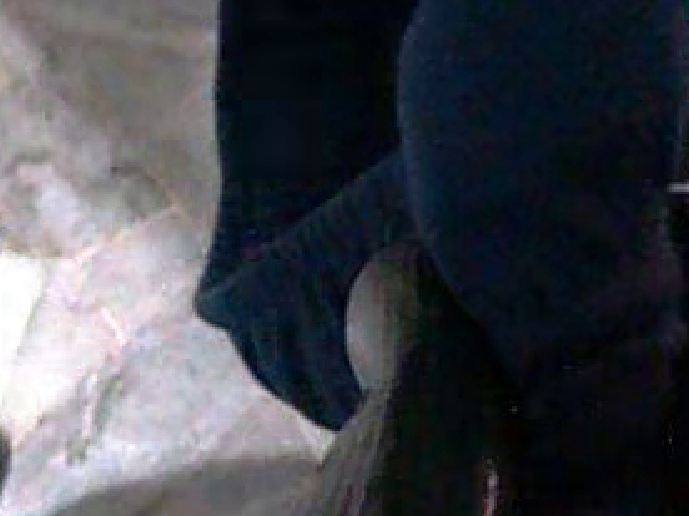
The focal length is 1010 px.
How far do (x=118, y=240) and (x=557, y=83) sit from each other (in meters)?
0.732

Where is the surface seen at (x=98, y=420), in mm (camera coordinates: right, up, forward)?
(-168, -113, 728)

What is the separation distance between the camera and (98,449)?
72.0 centimetres

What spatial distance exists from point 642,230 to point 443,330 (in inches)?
0.62

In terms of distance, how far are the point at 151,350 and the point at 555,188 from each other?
2.280 ft

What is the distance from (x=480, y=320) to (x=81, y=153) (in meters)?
0.770

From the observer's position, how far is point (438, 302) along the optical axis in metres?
0.071

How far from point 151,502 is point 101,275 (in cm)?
17.2

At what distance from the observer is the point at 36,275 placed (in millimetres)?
773

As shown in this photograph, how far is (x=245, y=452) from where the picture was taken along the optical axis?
2.321 feet

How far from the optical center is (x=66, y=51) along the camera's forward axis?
843mm

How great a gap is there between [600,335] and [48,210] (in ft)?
2.502

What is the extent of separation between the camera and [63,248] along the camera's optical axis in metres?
0.780

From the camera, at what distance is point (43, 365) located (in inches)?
29.42

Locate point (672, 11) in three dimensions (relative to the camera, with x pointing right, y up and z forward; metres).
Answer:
(0.023, 0.017, 0.069)

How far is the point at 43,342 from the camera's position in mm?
754

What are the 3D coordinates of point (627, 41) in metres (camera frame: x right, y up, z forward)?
(0.020, 0.015, 0.068)

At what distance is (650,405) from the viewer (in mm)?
66
